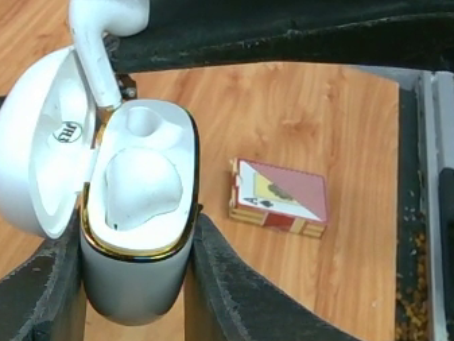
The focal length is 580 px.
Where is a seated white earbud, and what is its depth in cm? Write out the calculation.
Position in the image: (143, 178)
Edge pixels: (105, 188), (182, 188)
Span in pixels = 182 - 105 = 77 px
Actual span ≈ 1.5 cm
Depth = focal length · actual span / span in pixels = 580 · 1.5 / 77 = 11.3 cm
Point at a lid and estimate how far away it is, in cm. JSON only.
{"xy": [35, 154], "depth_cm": 10.7}
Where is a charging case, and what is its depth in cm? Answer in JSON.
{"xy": [103, 165], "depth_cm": 11.8}
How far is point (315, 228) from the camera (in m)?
0.55
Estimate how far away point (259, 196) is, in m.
0.55
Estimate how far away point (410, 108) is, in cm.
74.5
